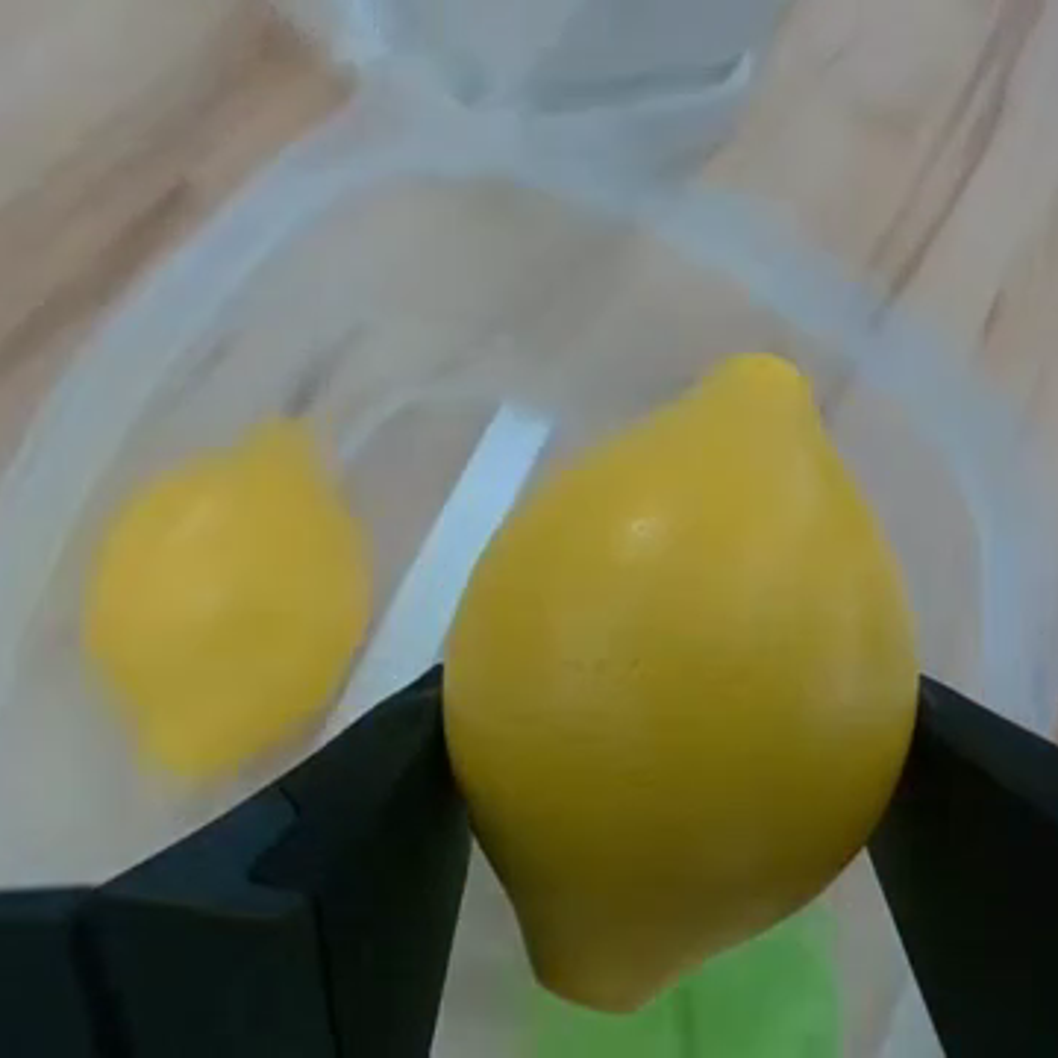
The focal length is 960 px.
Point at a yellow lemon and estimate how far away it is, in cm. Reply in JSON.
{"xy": [683, 674], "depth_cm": 7.3}
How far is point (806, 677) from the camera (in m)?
0.074
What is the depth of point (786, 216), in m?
0.251
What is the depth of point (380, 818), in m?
0.071
